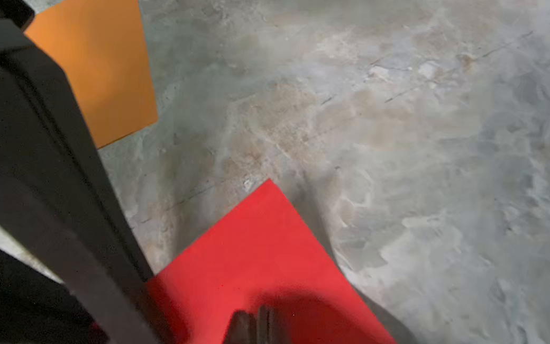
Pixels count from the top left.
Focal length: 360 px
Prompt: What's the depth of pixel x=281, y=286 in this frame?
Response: Roughly 10.1 cm

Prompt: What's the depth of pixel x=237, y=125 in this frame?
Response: Roughly 13.1 cm

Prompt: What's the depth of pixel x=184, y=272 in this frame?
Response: Roughly 10.5 cm

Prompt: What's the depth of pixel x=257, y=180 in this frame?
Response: Roughly 12.1 cm

